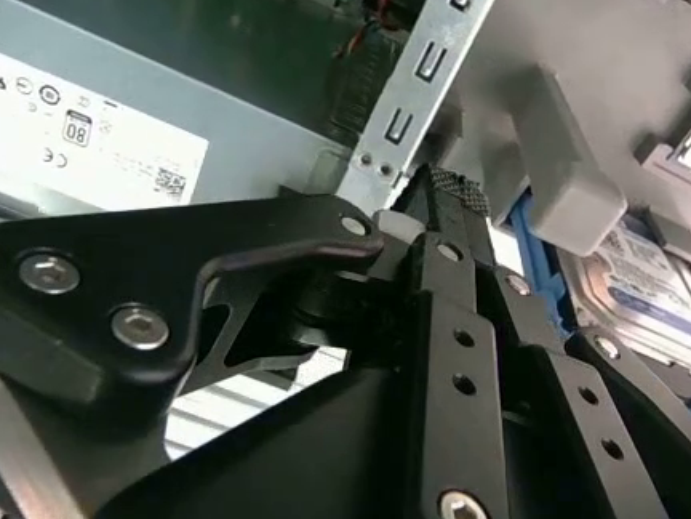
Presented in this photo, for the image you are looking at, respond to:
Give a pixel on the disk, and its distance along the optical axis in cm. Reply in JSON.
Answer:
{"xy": [651, 284], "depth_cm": 30.4}

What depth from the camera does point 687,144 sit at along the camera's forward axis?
0.34 m

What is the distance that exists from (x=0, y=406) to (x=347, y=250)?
54 mm

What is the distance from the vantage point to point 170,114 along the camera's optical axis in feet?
0.70

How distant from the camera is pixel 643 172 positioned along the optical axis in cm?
36.0

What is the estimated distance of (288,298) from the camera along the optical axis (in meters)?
0.11

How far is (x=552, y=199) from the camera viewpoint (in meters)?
0.23

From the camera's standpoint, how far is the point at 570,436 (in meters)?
0.08

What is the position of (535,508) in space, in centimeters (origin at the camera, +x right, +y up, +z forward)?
(2.3, -3.1, 7.7)

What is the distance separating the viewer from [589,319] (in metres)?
0.25

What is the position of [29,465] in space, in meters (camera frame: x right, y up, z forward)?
(-0.033, -0.022, 0.071)

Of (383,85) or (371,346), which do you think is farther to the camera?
(383,85)

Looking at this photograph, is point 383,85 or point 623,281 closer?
point 383,85

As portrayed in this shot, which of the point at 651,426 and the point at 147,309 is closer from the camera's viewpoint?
the point at 147,309

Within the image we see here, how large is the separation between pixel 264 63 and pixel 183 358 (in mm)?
185

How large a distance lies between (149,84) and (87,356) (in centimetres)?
15.9

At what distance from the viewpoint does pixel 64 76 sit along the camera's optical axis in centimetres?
21.0
